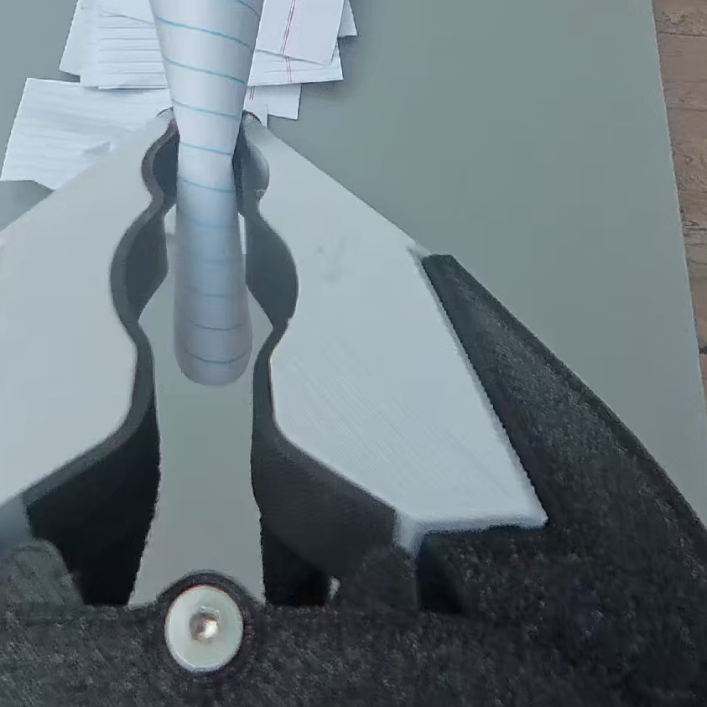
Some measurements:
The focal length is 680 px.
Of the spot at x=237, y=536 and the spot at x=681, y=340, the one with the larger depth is the spot at x=681, y=340.
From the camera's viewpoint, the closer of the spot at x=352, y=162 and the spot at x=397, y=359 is the spot at x=397, y=359.
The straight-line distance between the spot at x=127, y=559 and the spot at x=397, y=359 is 10 inches.
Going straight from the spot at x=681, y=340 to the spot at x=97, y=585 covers 12 inches.
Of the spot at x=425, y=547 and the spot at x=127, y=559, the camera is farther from the spot at x=127, y=559.
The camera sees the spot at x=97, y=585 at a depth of 12 inches.
